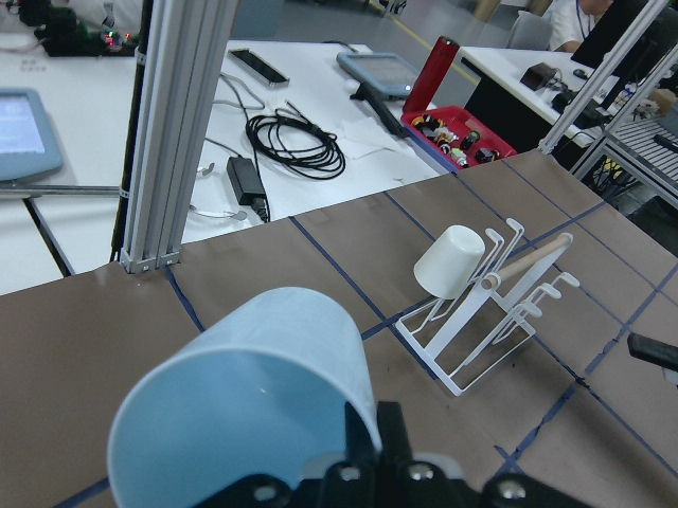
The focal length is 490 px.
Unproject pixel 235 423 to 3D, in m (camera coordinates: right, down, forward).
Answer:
(-0.039, 0.062, 0.183)

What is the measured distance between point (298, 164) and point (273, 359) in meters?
0.870

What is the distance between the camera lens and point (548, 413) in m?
0.708

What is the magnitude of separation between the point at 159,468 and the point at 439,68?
1349 millimetres

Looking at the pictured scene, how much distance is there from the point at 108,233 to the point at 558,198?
104.0 centimetres

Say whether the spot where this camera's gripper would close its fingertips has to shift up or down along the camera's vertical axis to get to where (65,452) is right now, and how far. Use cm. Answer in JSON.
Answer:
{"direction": "down", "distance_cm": 12.2}

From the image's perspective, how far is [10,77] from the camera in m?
0.894

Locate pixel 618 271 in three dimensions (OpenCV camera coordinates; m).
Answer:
(0.614, 0.034, 1.089)

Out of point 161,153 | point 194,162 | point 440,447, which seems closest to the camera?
point 161,153

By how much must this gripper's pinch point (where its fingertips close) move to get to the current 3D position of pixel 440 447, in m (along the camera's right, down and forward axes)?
(0.108, 0.176, 0.440)

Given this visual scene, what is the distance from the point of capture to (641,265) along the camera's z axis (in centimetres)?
115.3

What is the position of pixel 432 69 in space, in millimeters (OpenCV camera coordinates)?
(247, -507, 1331)

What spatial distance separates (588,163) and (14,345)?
1920mm

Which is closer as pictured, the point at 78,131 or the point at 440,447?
the point at 440,447

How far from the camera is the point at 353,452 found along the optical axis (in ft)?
0.415

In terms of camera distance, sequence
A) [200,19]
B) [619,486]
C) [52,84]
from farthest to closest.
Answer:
[52,84]
[619,486]
[200,19]

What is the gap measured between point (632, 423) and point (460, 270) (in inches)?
15.73

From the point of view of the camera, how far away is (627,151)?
5.764ft

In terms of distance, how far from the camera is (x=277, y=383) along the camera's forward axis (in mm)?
201

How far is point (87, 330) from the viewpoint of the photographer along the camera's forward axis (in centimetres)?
53.4

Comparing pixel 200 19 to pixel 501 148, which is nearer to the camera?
pixel 200 19

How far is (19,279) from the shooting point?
623 mm

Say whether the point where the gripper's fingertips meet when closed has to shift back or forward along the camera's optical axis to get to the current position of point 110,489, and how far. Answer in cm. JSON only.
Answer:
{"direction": "forward", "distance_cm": 28.0}

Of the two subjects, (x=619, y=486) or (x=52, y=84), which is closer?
(x=619, y=486)

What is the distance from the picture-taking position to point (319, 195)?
3.284 ft

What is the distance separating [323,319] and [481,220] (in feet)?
2.965

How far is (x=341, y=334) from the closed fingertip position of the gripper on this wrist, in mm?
34
